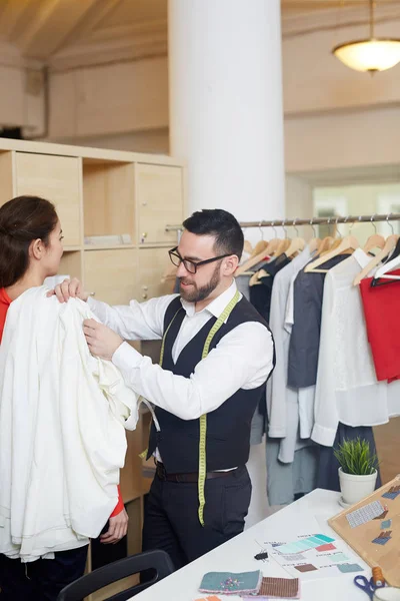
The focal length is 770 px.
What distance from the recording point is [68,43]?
7121 millimetres

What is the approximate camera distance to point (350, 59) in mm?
4973

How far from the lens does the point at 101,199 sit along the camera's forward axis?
11.8 feet

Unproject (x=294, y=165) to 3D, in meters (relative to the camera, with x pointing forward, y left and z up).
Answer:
(6.44, -0.80, 1.13)

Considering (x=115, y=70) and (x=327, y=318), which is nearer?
(x=327, y=318)

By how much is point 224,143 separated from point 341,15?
9.33 feet

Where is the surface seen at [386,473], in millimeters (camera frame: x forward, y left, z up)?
(4172, -1017, -941)

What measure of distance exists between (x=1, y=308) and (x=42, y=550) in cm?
73

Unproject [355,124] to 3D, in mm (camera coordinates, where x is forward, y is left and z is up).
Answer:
(6137, -1247, 1408)

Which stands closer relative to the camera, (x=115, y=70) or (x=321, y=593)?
(x=321, y=593)

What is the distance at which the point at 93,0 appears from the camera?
5949mm

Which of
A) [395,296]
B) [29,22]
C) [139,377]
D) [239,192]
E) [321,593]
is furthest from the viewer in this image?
[29,22]

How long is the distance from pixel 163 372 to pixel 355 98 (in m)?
4.28

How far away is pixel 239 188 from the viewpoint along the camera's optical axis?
3715 mm

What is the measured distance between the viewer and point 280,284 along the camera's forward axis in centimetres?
316

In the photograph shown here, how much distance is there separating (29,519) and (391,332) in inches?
62.5

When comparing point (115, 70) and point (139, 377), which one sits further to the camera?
point (115, 70)

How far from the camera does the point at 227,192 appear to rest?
3.72 meters

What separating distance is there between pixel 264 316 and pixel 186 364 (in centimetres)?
90

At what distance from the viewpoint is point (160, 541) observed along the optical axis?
2.59 metres

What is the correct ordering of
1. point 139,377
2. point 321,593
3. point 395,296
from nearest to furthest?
point 321,593 < point 139,377 < point 395,296

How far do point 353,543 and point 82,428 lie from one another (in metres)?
0.81

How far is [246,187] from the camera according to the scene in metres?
3.71
